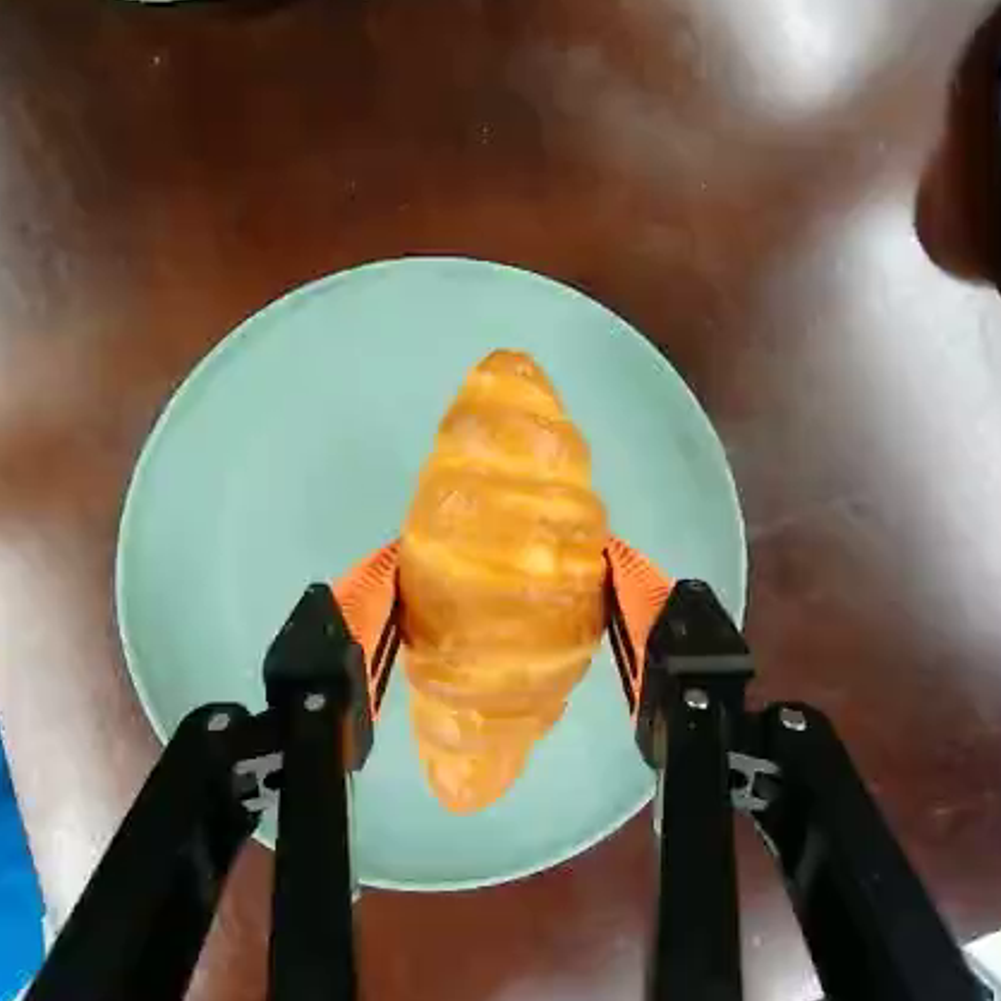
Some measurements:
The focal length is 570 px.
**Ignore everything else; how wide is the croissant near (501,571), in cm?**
5.7 cm

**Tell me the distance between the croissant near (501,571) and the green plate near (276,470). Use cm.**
13.6 cm

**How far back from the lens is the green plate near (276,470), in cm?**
24.6 cm

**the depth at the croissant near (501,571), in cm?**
15.3 cm

